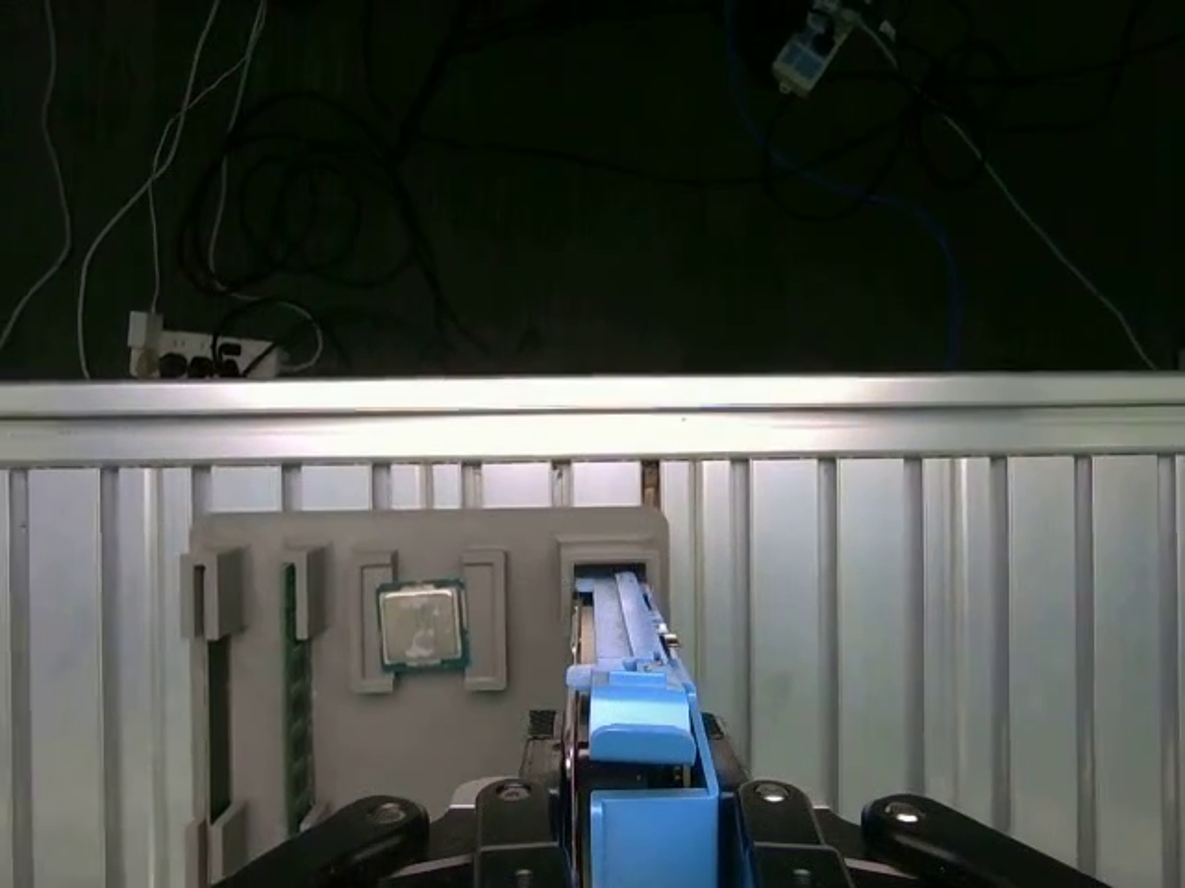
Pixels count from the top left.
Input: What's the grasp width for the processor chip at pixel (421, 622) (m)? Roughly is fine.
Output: Roughly 0.04 meters.
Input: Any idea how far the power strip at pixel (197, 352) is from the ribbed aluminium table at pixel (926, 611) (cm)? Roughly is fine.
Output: Roughly 112 centimeters.
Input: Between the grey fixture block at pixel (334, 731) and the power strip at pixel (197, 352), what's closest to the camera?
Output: The grey fixture block.
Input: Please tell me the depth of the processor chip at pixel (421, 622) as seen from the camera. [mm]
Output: Roughly 303 millimeters.
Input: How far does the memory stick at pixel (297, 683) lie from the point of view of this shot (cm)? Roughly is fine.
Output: Roughly 30 centimeters.
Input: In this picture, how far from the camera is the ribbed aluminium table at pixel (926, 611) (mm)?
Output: Roughly 330 millimeters.
